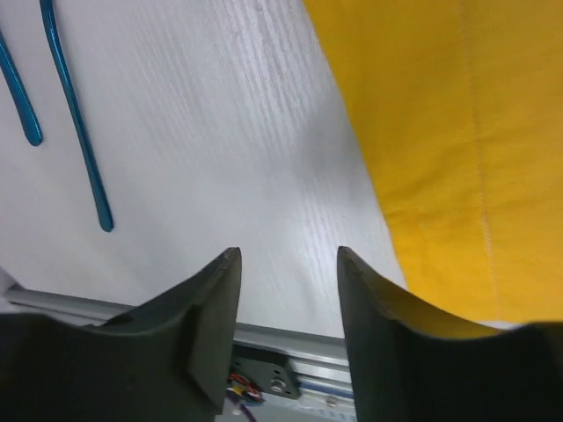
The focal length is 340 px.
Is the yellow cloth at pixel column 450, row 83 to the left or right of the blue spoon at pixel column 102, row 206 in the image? Right.
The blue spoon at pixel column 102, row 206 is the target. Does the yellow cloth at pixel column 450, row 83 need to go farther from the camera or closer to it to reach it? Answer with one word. Farther.
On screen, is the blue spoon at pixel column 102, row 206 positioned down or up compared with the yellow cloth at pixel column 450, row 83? Down.
